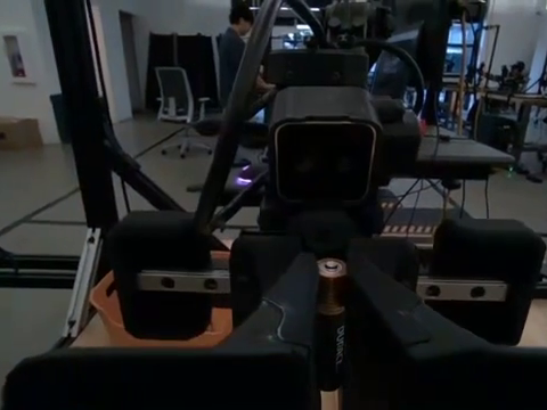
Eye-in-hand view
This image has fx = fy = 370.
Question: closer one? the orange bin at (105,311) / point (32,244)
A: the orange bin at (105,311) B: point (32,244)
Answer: A

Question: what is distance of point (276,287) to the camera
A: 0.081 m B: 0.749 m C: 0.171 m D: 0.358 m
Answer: A

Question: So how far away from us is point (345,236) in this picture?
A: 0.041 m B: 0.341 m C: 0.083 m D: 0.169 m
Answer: D

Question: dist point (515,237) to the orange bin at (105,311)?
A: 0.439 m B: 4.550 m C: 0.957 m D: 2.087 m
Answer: A

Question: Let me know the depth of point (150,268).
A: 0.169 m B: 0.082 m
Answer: A

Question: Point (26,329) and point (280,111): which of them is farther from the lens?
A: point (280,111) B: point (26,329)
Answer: B

